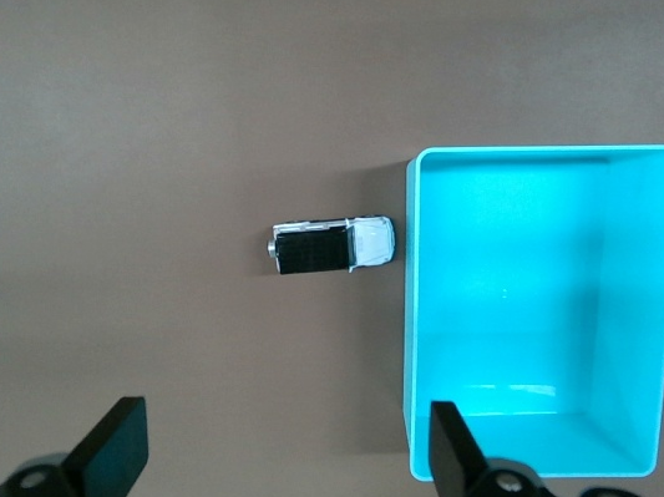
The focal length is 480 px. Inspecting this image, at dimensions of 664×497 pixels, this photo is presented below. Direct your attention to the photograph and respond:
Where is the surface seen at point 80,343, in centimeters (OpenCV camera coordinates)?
(-27.3, 10.3, 51.8)

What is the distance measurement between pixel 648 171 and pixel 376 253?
0.854ft

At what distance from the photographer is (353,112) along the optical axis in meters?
0.480

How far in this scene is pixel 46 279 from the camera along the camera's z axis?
50.4 cm

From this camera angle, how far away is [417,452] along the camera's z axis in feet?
1.475

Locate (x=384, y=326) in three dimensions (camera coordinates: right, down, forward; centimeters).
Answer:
(5.6, 8.4, 52.5)

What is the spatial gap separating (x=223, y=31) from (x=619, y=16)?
0.390 m

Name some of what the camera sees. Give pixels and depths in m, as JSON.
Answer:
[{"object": "jeep", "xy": [330, 248], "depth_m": 0.494}]

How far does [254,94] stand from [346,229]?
164 millimetres

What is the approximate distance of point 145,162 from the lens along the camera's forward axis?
48.3cm

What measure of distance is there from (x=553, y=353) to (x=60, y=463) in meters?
0.530

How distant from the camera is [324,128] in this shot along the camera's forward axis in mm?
481

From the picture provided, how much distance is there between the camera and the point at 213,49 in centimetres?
46.6

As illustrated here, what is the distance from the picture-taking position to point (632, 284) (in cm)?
47.1

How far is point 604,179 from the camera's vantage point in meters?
0.497
